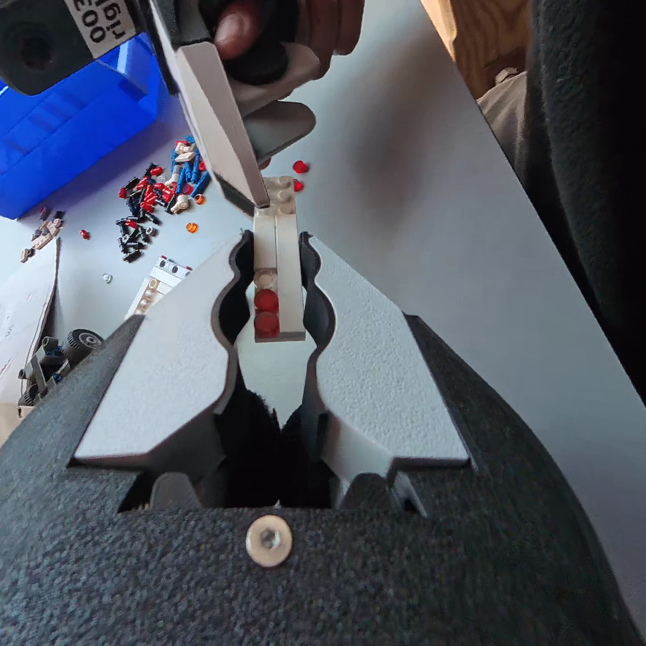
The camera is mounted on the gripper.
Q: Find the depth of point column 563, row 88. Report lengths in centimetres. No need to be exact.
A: 11
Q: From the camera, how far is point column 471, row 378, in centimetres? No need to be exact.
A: 9
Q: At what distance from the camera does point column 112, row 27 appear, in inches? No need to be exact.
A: 7
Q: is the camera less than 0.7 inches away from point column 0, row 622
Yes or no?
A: No.
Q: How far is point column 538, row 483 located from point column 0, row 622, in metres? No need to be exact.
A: 0.08
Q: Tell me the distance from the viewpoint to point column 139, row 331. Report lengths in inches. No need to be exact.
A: 3
